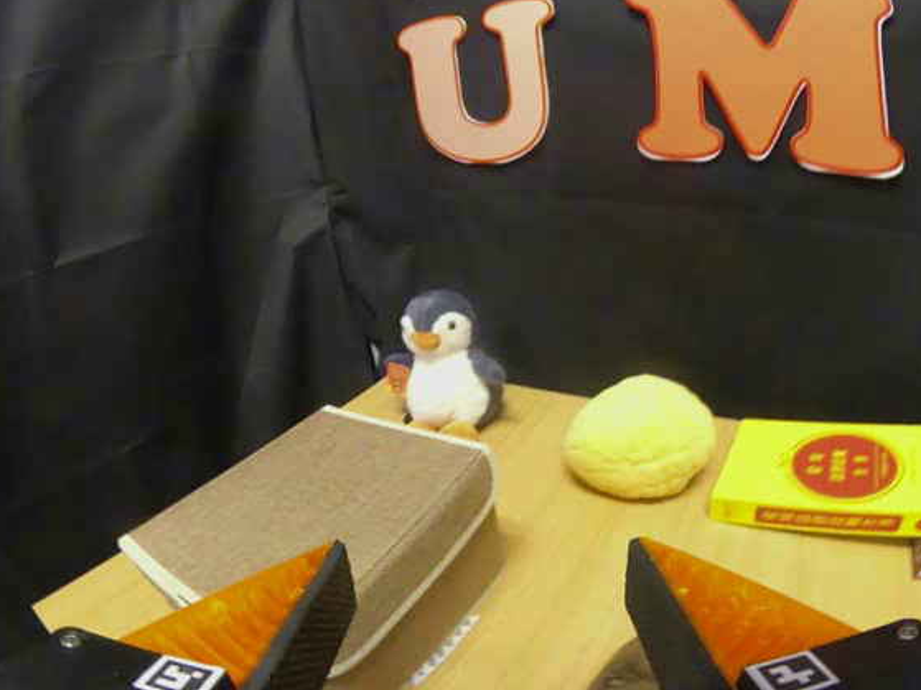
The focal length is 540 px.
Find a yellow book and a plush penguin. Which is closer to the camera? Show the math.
Yellow book: at (832, 480), depth ≈ 49.4 cm
Plush penguin: at (445, 361), depth ≈ 72.1 cm
Compare the depths: 49.4 < 72.1
Closer to the camera: yellow book
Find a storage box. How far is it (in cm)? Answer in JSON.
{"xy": [341, 506], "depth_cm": 37.8}
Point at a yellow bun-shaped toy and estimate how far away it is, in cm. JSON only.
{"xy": [641, 435], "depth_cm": 56.4}
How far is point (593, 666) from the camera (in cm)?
37.7
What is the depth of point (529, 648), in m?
0.404
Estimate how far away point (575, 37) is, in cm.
70.9
